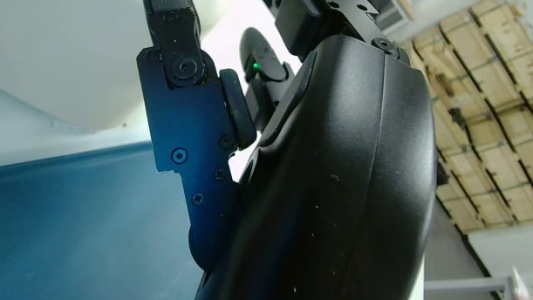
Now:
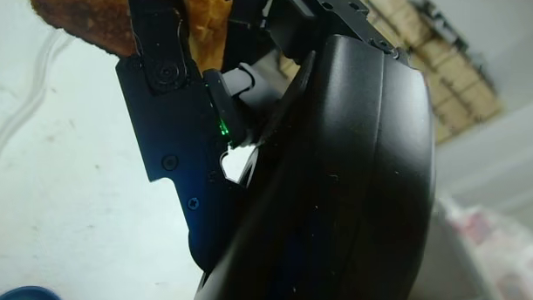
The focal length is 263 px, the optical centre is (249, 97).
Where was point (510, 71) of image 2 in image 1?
out of view
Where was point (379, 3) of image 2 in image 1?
[500, 44]
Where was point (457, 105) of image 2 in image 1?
out of view
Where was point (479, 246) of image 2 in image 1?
out of view
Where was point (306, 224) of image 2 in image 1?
on the gripper
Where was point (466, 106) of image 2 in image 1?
out of view
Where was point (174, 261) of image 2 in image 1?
hidden
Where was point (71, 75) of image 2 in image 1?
[228, 14]
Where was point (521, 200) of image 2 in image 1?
out of view
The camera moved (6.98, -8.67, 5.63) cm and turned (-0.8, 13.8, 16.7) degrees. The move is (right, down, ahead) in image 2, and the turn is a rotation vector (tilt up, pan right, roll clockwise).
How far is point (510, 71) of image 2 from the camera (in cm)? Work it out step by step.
Match in image 1: out of view, so can't triangulate
Estimated depth: about 246.2 cm
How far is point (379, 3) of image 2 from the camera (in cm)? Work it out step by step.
Match in image 1: (500, 44)
Lens distortion: too large to triangulate
Estimated depth: about 268.2 cm
